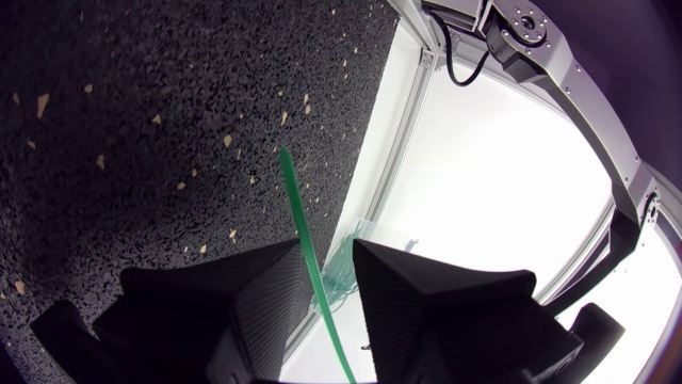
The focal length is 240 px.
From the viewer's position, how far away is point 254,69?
3.50 inches

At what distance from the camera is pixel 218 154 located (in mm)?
93

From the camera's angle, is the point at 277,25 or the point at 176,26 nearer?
the point at 176,26

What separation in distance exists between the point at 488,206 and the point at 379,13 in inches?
25.09

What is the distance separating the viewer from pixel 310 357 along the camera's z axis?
51.5 centimetres

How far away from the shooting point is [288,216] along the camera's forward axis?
18.4cm

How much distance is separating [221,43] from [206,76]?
1.3 cm

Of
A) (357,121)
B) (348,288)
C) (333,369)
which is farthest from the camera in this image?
(333,369)

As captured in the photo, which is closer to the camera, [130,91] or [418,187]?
[130,91]

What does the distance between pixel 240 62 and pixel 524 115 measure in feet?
2.188

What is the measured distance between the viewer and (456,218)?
2.159 ft

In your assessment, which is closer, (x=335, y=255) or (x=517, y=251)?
(x=335, y=255)

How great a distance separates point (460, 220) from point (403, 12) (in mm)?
632

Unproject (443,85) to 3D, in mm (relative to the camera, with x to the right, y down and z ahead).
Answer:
(290, -242, 542)

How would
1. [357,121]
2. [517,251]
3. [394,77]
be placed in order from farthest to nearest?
[517,251]
[394,77]
[357,121]

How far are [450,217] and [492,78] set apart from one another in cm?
41.8

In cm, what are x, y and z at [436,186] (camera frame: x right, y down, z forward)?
(30.5, 1.8, 65.5)

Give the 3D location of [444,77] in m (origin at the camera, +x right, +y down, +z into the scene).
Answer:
(0.291, -0.262, 0.532)

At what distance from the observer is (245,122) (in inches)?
3.92

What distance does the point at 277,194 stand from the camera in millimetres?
155

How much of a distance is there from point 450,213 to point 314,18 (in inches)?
27.30

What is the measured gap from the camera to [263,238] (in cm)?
16.2

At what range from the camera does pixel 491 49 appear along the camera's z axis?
179 mm
